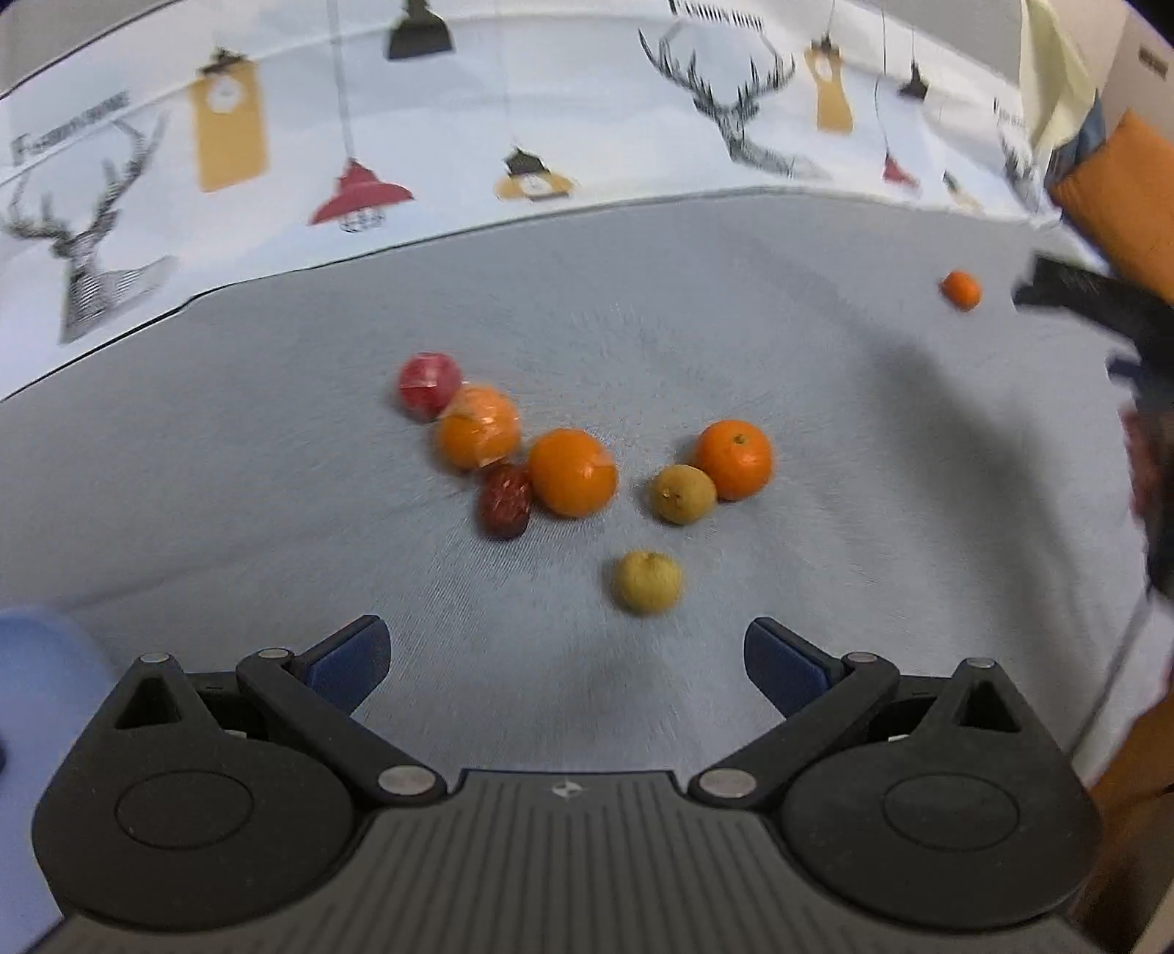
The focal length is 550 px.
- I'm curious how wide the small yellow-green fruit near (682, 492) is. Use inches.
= 1.1
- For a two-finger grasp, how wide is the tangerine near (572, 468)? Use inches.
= 1.3
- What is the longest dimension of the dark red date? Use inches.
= 1.2
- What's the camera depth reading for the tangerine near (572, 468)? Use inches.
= 8.6
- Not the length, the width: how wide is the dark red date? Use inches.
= 0.9
